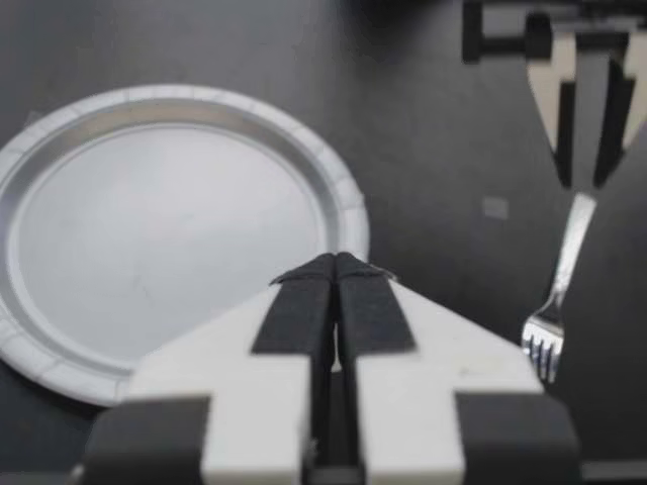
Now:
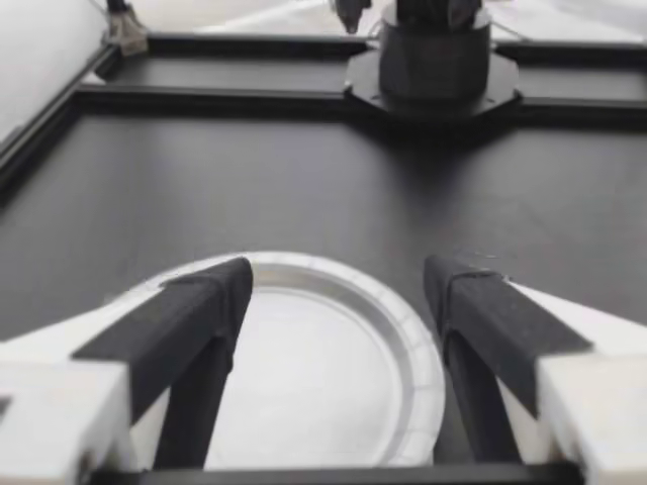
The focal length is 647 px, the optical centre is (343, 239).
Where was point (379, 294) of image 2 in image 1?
[317, 151]
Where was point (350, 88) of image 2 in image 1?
out of view
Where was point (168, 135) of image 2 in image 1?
out of view
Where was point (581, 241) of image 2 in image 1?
[522, 119]
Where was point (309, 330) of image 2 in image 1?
[242, 178]
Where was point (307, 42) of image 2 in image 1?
out of view
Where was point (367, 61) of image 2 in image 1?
out of view
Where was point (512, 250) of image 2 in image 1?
[454, 118]
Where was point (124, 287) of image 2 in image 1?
[50, 105]
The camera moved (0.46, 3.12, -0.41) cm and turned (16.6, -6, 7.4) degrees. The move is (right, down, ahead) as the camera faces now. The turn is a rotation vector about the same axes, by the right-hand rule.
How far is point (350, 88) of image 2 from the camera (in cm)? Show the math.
Same point in image 1: out of view, so can't triangulate
Estimated depth ≈ 72.2 cm
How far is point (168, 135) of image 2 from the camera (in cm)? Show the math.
Same point in image 1: out of view, so can't triangulate
Estimated depth ≈ 69.3 cm
